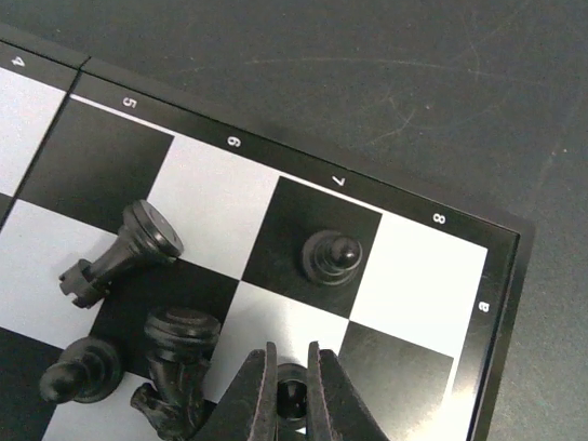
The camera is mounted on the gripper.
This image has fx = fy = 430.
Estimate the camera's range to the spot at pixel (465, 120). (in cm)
Maybe 14.9 cm.
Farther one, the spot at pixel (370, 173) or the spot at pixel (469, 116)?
The spot at pixel (469, 116).
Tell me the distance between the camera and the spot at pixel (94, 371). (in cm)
The depth is 9.7 cm.
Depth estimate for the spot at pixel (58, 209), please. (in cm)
Roughly 11.2 cm.
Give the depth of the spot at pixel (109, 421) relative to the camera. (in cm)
I'd say 10.4 cm.
